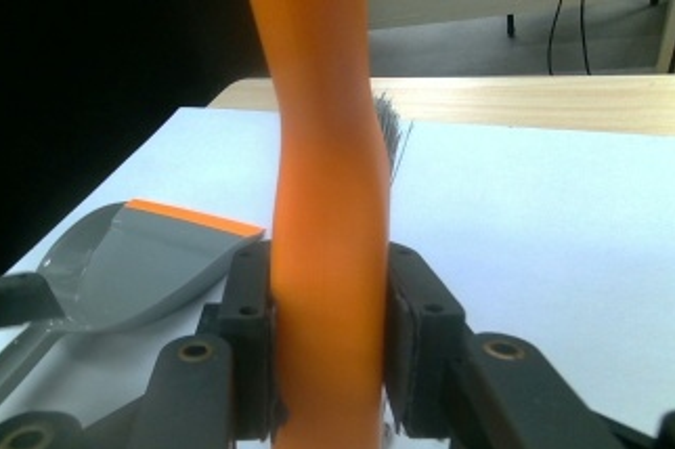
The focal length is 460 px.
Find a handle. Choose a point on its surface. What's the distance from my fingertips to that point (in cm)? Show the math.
Where the fingertips would meet: pixel (316, 277), depth ≈ 11.2 cm
Handle: pixel (330, 189), depth ≈ 7.9 cm
Ahead = object depth - fingertip depth = 7.9 - 11.2 = -3.3 cm
Right of the fingertips ≈ 0.0 cm
Down from the fingertips ≈ -1.7 cm
Straight-line distance = √(ahead² + right² + down²) = √((-3.3)² + 0.0² + (-1.7)²) = 3.7 cm
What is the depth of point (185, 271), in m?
0.362
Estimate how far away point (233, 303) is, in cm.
8.0
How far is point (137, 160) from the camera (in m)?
0.531
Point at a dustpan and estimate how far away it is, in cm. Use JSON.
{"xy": [128, 269], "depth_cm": 39.2}
